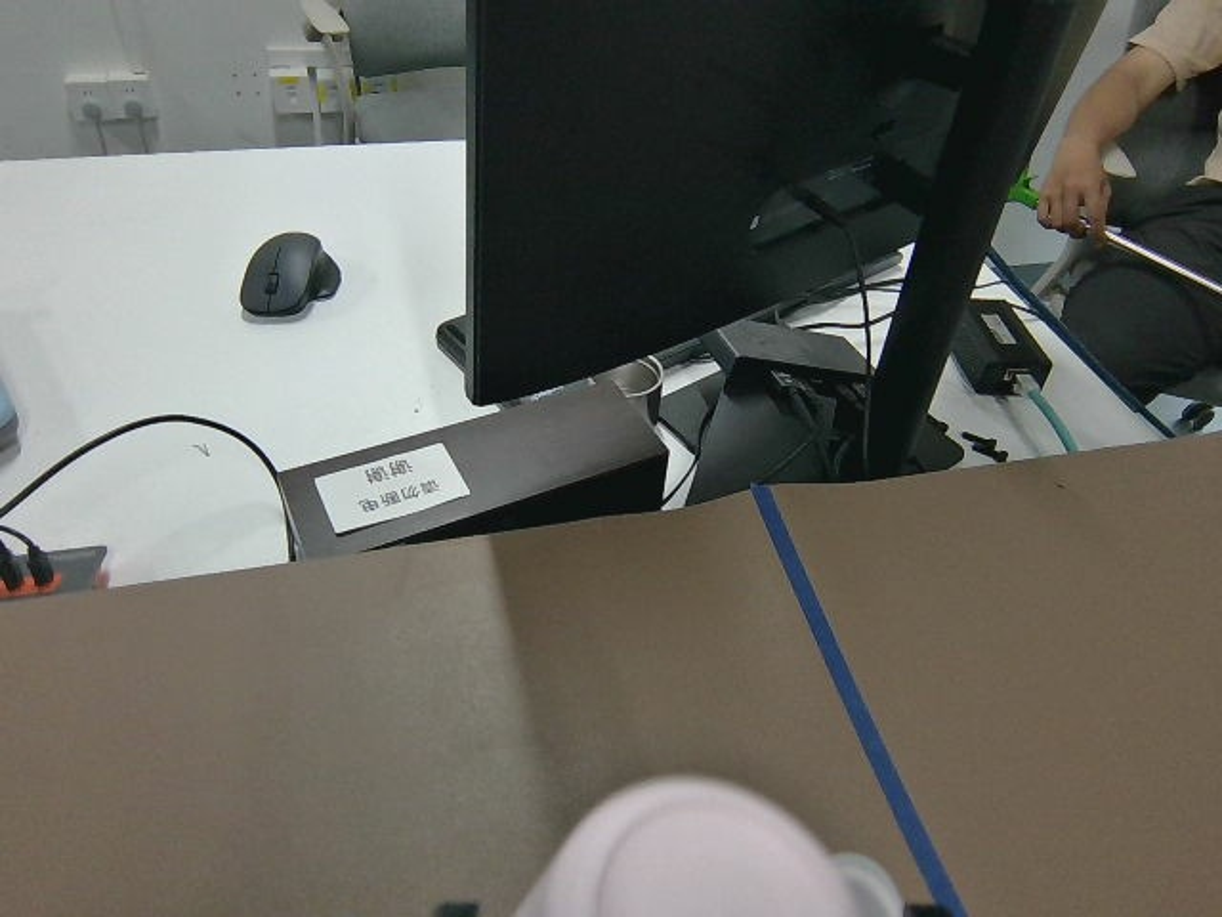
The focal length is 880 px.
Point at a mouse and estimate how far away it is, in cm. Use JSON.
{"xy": [291, 272], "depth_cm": 74.6}
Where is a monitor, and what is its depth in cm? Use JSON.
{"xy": [680, 157], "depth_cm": 43.0}
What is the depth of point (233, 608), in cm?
41.1
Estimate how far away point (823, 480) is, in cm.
60.1
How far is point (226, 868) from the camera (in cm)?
32.8
